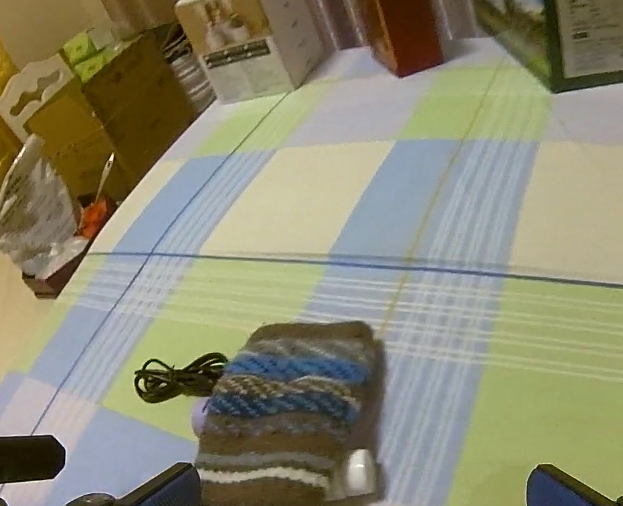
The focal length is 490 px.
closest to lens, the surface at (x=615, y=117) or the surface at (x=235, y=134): The surface at (x=615, y=117)
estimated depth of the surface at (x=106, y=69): 1205 millimeters
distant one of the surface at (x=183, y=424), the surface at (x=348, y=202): The surface at (x=348, y=202)
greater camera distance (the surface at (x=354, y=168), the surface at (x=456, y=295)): The surface at (x=354, y=168)
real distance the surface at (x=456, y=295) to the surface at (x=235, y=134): 423 millimeters
